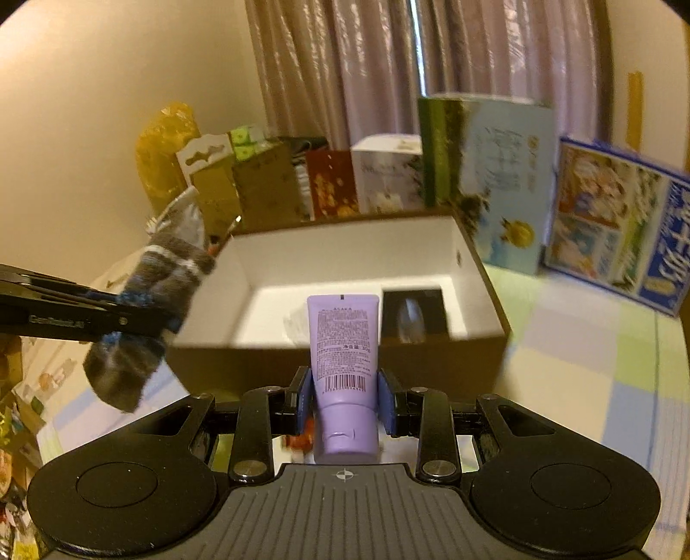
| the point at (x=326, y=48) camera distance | 1222 mm |
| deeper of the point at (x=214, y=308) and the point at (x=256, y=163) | the point at (x=256, y=163) |
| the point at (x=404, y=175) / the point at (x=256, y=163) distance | 897 mm |
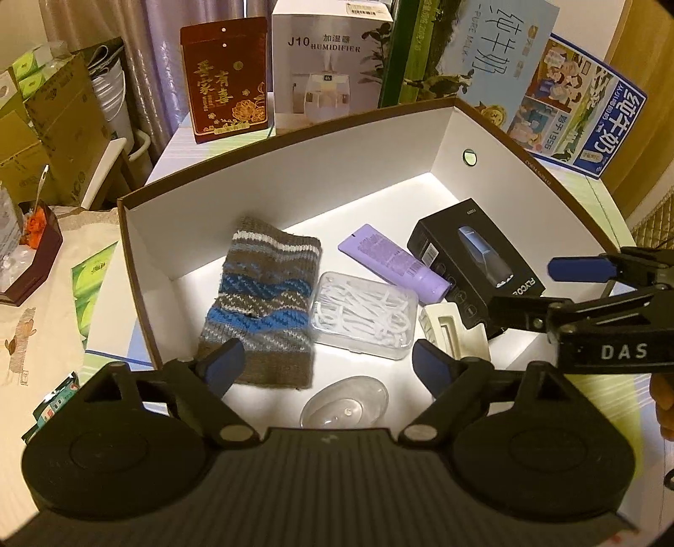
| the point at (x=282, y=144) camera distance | 229 mm |
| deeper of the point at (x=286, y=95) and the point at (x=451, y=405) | the point at (x=286, y=95) |
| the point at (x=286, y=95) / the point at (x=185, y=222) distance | 219 mm |
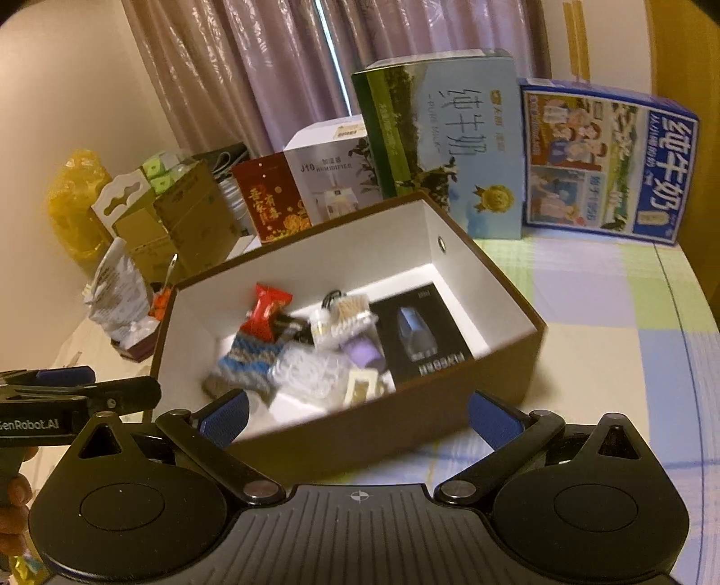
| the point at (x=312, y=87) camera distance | 1180 mm |
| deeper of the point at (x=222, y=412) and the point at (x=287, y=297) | the point at (x=287, y=297) |
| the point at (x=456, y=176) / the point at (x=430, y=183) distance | 38 mm |
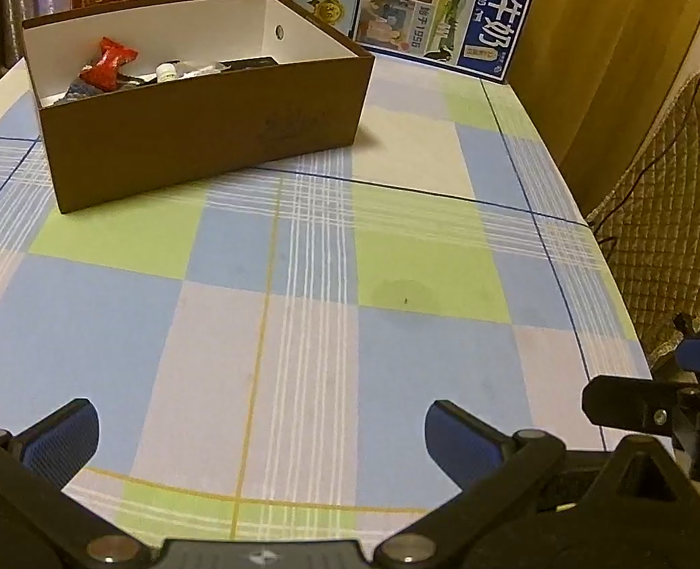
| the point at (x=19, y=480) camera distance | 66 mm |
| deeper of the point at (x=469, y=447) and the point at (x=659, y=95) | the point at (x=659, y=95) |
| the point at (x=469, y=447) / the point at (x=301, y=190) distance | 426 mm |
